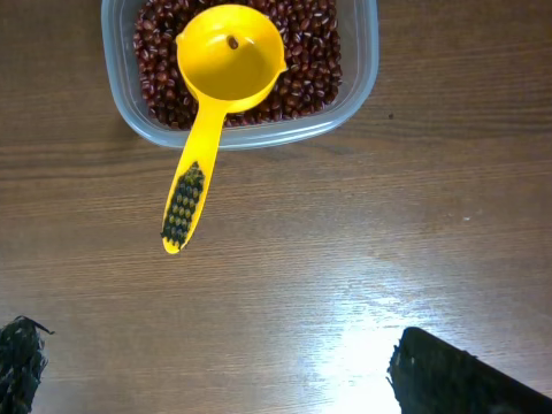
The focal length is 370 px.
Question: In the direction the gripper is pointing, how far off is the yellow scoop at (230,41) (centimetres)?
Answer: About 19.9 cm

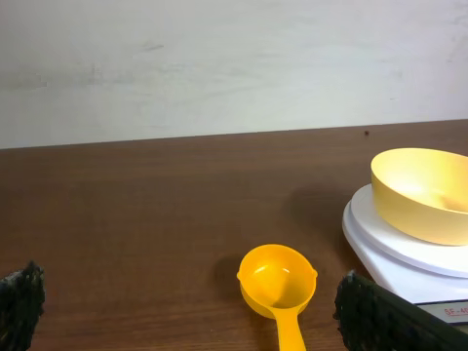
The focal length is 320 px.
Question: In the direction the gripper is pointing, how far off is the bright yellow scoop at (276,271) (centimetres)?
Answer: About 15.4 cm

